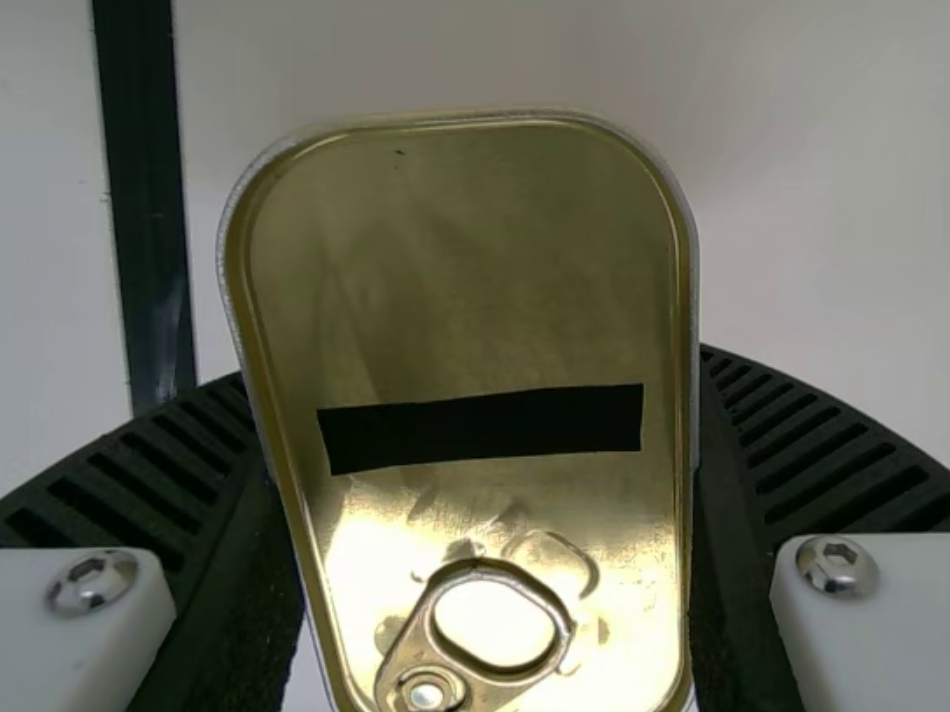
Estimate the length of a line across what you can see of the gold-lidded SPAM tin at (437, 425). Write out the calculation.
Actual size ≈ 5.6 cm
Endpoints: (258, 425), (697, 425)
Size in pixels = 697 − 258 = 439 px
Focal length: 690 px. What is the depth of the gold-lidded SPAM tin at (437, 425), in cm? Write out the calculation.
Distance from the camera = focal length × actual size / size in pixels = 690 × 5.6 / 439 = 8.8 cm
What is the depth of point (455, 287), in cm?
8.5
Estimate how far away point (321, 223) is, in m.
0.082
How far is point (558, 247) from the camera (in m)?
0.084
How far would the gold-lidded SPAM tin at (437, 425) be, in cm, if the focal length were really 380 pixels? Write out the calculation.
Distance from the camera = focal length × actual size / size in pixels = 380 × 5.6 / 439 = 4.8 cm
